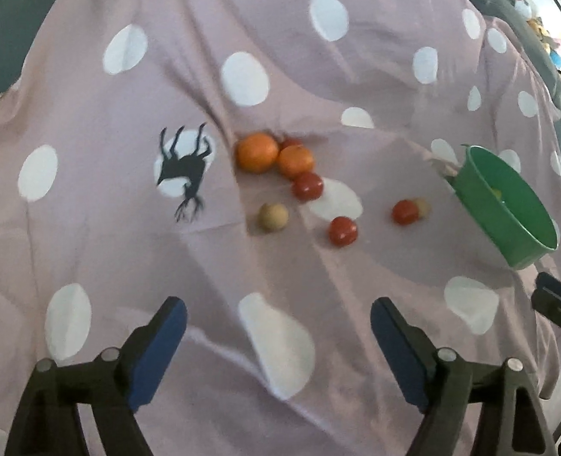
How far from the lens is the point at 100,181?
22.7cm

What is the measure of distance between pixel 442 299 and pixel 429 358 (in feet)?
0.545

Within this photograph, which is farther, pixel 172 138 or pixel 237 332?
pixel 172 138

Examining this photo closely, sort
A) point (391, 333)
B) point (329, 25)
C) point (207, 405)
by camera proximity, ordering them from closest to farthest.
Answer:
point (391, 333), point (207, 405), point (329, 25)

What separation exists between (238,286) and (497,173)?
1.488 ft

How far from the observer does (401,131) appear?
415 millimetres

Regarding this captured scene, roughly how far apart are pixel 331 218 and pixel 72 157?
0.302 meters

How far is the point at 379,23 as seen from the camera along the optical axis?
0.284 meters

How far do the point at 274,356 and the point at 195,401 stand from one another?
65mm

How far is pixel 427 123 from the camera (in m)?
0.423

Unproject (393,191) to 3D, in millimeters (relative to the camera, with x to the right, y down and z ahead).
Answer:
(144, -46, 312)

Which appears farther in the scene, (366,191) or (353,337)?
(366,191)

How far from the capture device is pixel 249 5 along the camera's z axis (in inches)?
9.77

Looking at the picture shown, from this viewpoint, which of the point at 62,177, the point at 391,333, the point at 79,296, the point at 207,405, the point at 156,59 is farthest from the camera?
the point at 156,59

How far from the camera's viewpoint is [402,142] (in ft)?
1.156

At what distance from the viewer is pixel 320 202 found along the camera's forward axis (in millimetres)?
283

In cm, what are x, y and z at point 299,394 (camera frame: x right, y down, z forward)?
(1.1, 9.9, 13.4)

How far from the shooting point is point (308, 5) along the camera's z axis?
258 mm

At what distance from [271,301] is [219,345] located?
0.050 m

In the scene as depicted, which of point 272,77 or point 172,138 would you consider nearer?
point 172,138

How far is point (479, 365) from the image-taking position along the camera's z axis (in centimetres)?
6.1

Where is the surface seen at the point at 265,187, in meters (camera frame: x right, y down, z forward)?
(-0.016, -0.044, 0.282)

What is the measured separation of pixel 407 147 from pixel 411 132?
0.111 meters
